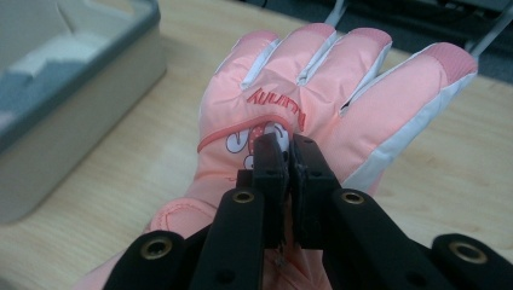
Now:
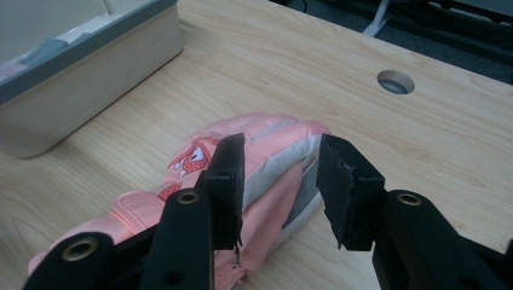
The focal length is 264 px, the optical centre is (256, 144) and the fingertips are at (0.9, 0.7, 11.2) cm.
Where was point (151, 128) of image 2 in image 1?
[151, 166]
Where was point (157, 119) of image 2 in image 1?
[155, 153]
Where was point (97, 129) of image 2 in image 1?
[88, 176]
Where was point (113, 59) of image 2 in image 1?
[99, 95]
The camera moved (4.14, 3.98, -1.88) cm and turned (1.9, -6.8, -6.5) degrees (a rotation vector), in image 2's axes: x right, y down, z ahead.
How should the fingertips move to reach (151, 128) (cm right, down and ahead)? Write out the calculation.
Match in image 1: (151, 166)
Lens distortion: small
With the camera's turn undone = (151, 166) rotated by (-1.9, 6.8, 6.5) degrees = (183, 164)
Parallax in y = 164 - 128 = 36 px
Pixels from centre = 164 - 144 = 20 px
Depth = (focal length × move down - pixels from centre × move ahead) / parallax = (264 × 3.98 - 20 × (-1.88)) / 36 = (1050.72 - (-37.6)) / 36 = 1088.32 / 36 = 30.2 cm
Right of the camera = (x - centre x) × depth / focal length = (151 - 256) × 30.2 / 264 = -12.0 cm
Down from the camera = (y - centre y) × depth / focal length = (128 - 144) × 30.2 / 264 = -1.8 cm
From the fingertips = (right, down, depth) - fingertips = (-12.0, -1.8, 30.2) - (0.9, 0.7, 11.2) = (-12.9, -2.5, 19.0) cm
If I closed now, would that point be between the fingertips? no
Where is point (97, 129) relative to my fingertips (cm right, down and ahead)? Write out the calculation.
Match in image 1: (88, 176)
Lens distortion: small
With the camera's turn undone = (88, 176) rotated by (-1.9, 6.8, 6.5) degrees = (126, 166)
Parallax in y = 166 - 129 = 37 px
Pixels from centre = 166 - 144 = 22 px
Depth = (focal length × move down - pixels from centre × move ahead) / parallax = (264 × 3.98 - 22 × (-1.88)) / 37 = (1050.72 - (-41.36)) / 37 = 1092.08 / 37 = 29.5 cm
Right of the camera = (x - centre x) × depth / focal length = (97 - 256) × 29.5 / 264 = -17.8 cm
Down from the camera = (y - centre y) × depth / focal length = (129 - 144) × 29.5 / 264 = -1.7 cm
From the fingertips = (right, down, depth) - fingertips = (-17.8, -1.7, 29.5) - (0.9, 0.7, 11.2) = (-18.7, -2.4, 18.3) cm
If I closed now, would that point be between the fingertips? no
